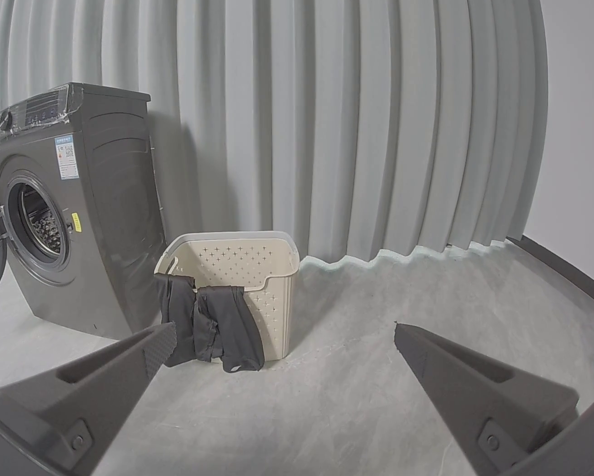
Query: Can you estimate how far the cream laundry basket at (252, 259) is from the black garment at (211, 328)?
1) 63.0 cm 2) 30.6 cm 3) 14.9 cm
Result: 2) 30.6 cm
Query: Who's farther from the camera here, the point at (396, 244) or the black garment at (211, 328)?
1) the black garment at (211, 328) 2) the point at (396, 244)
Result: 2) the point at (396, 244)
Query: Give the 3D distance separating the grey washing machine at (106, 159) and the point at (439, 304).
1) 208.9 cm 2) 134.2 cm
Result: 2) 134.2 cm
